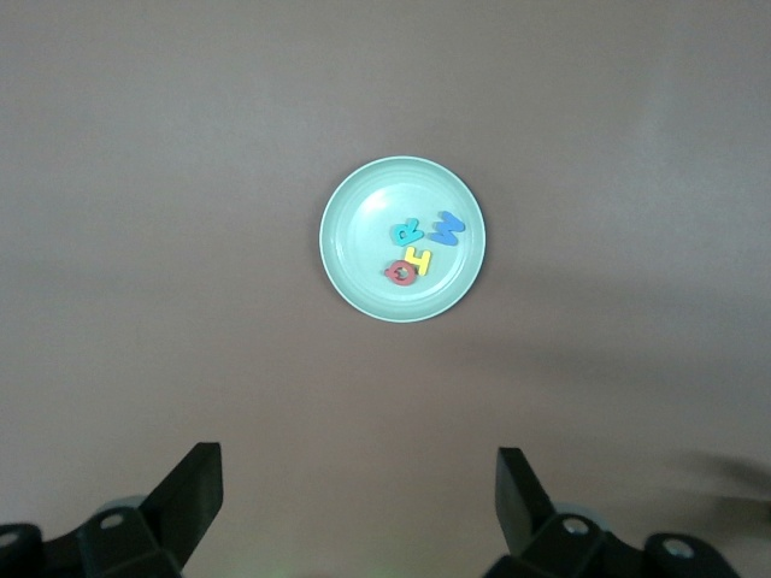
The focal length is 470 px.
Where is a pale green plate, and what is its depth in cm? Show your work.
Location: (363, 246)
Endpoints: (319, 239), (486, 239)
Size in pixels = 486 - 319 = 167 px
Physical size ~ 20.0 cm
Depth = focal length * physical size / size in pixels = 470 * 20.0 / 167 = 56.3 cm
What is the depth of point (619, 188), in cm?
56.0
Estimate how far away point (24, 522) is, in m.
0.687
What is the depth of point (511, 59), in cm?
54.1
